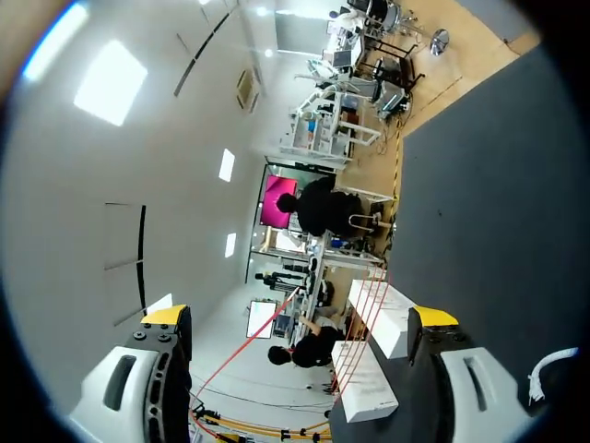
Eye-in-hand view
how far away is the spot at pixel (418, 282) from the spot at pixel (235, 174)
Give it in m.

My estimate is 4.39m.

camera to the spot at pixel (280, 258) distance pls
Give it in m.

Estimated at 6.19m.

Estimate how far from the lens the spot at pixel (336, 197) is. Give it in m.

1.67m from the camera.

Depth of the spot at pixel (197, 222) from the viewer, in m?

2.93m or so.

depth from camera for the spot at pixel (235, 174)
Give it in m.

It's about 4.18m away.

